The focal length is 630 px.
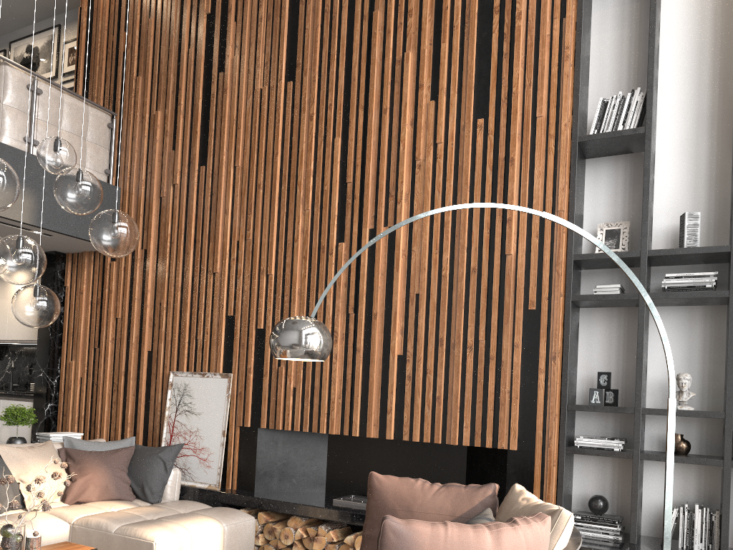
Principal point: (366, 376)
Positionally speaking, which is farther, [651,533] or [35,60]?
[35,60]

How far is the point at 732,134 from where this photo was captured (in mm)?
4156

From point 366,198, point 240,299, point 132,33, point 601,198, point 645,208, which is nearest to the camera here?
point 645,208

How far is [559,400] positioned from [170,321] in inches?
140

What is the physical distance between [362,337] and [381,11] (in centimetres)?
256

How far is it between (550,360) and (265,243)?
2.58 metres

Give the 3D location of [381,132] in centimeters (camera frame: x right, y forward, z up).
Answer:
(11, 486, 190)

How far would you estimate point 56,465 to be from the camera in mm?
4853

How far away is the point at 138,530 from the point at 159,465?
111 centimetres

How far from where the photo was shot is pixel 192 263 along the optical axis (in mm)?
5726

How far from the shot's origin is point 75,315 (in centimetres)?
644

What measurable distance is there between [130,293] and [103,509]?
2.31 metres

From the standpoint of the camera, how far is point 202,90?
18.9 ft

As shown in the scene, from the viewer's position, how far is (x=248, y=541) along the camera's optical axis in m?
4.77

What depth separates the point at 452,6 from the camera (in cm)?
463

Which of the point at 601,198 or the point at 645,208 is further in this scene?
the point at 601,198

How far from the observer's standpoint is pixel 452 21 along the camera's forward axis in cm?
462

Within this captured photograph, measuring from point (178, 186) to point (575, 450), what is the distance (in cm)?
420

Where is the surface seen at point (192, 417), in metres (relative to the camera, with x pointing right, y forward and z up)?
(-1.54, 5.55, -0.35)

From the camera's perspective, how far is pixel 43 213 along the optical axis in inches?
216

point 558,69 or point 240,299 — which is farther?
point 240,299

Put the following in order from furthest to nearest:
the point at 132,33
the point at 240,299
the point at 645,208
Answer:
the point at 132,33, the point at 240,299, the point at 645,208

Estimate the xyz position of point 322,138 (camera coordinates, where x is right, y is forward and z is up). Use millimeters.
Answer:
(-358, 5101, 1941)
